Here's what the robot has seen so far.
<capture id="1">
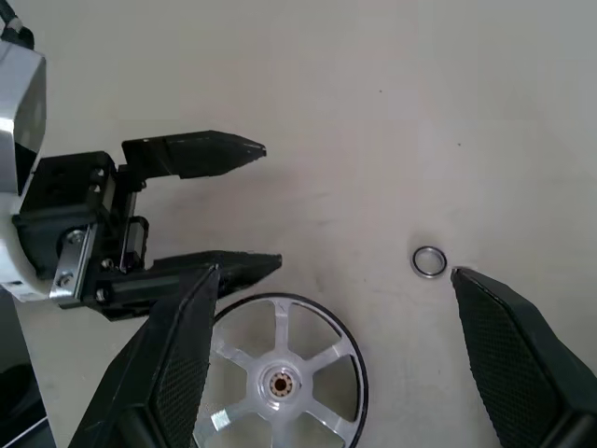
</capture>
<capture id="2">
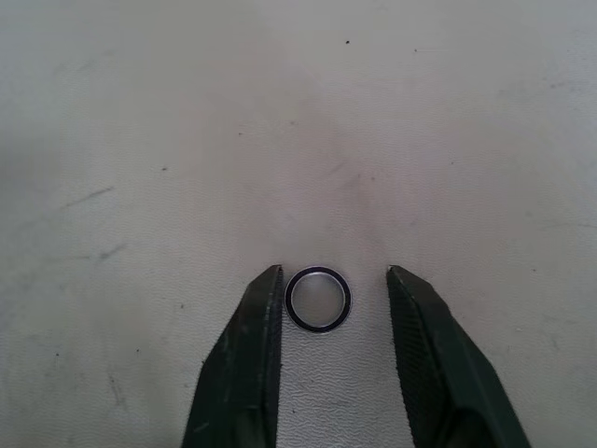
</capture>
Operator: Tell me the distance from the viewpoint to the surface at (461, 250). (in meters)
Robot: About 0.111 metres.
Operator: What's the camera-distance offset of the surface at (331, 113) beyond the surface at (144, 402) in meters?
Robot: About 0.029 metres.
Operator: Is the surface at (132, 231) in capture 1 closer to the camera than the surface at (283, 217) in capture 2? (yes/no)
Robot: No.
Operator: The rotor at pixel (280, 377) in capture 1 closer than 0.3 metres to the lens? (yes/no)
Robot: Yes.
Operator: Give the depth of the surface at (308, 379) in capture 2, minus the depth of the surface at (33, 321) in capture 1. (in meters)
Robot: -0.107 metres.
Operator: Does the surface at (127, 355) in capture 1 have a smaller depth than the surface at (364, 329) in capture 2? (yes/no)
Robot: Yes.
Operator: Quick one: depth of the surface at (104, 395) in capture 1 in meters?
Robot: About 0.062 metres.
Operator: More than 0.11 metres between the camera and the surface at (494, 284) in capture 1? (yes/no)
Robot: No.
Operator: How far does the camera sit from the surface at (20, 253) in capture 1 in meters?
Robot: About 0.138 metres.
